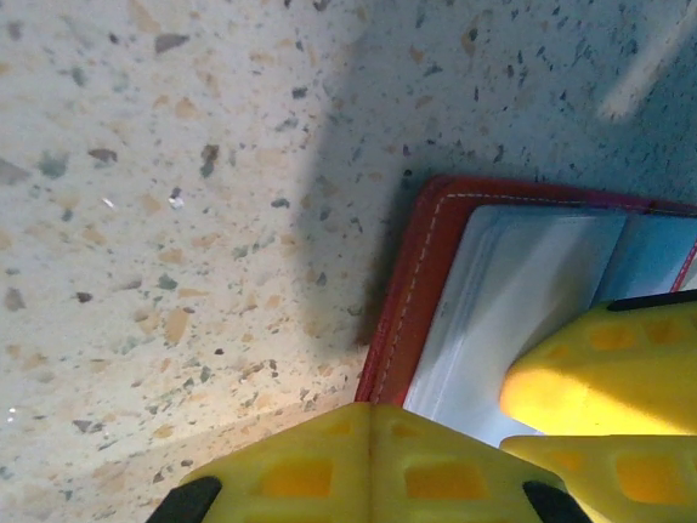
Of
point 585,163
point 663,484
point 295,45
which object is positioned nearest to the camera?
point 295,45

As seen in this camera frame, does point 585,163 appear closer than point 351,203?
No

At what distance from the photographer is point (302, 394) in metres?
0.092

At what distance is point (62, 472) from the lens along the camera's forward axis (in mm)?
69

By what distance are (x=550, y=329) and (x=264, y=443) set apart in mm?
87

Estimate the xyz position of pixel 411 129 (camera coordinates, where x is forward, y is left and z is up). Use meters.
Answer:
(0.078, -0.010, 0.022)

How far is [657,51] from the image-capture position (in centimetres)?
11.1

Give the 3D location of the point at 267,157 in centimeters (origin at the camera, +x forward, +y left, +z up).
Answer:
(6.5, 1.1, 1.4)

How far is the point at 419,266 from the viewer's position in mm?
84

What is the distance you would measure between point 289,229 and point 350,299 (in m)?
0.021

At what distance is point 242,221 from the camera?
6.8cm

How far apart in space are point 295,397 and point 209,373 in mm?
21

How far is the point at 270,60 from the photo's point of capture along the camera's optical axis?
6.0cm

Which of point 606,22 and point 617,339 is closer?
point 606,22

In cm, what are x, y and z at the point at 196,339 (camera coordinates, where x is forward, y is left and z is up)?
(7.2, 2.3, -1.2)

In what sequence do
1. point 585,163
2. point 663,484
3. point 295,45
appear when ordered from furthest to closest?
point 585,163 > point 663,484 > point 295,45

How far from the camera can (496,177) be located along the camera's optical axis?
0.317ft

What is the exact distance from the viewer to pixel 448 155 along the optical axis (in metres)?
0.086

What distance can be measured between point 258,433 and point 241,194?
0.048 m

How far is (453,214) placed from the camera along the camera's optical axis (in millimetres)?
83

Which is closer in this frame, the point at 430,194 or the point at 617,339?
the point at 430,194

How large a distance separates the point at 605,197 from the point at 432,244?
0.213 feet

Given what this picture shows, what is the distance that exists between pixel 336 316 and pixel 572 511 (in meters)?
0.048
